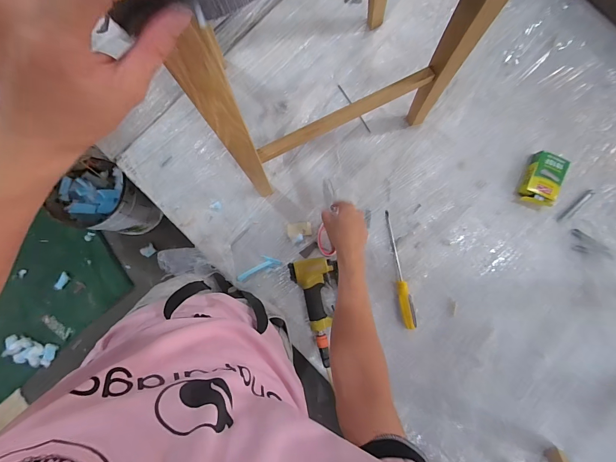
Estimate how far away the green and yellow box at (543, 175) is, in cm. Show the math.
Endpoints: (553, 153), (533, 203)
Real span ≈ 13.6 cm
Apparent span = √((553 − 533)² + (203 − 153)²) = 54 px
Focal length ≈ 310 px
Distance from the camera = focal length × real span ÷ apparent span = 310 × 13.6 ÷ 54 = 78.1 cm
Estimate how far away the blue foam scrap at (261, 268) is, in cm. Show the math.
Endpoints: (236, 279), (279, 260)
Real span ≈ 11.6 cm
Apparent span = √((279 − 236)² + (279 − 260)²) = 47 px
Distance from the camera = focal length × real span ÷ apparent span = 310 × 11.6 ÷ 47 = 76.5 cm
